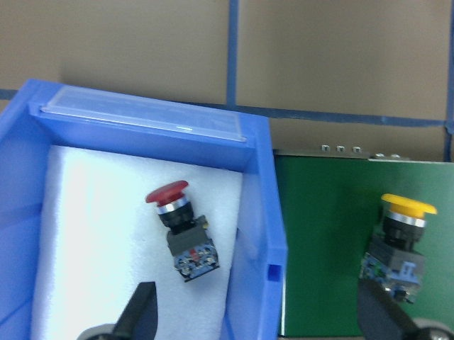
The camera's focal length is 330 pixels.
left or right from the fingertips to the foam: left
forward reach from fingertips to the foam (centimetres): 12.2
